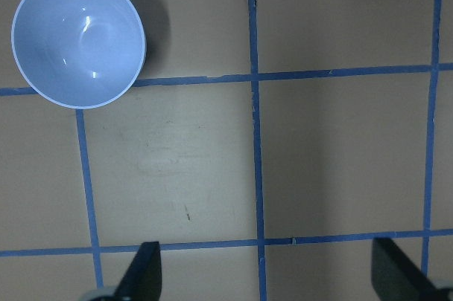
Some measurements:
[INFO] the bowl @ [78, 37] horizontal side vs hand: left
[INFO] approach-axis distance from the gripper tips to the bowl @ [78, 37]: 29.8 cm
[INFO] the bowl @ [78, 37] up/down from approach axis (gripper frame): 13.6 cm up
